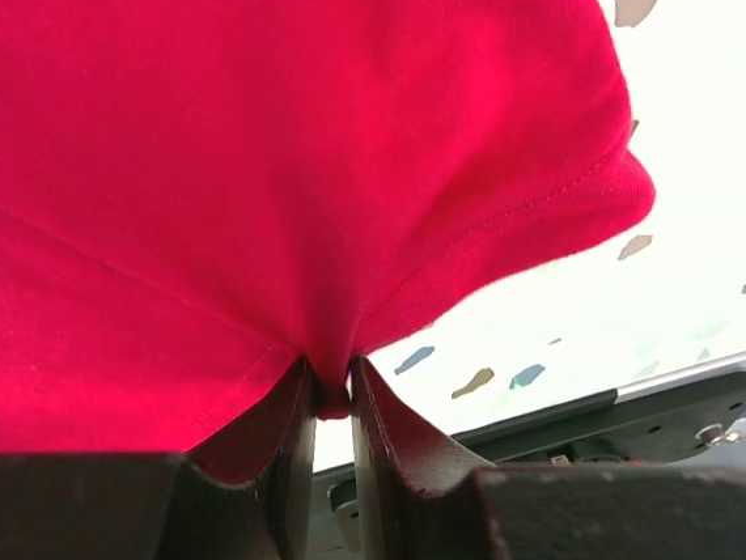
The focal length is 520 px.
In this image, the red cloth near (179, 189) sits on the gripper's left.
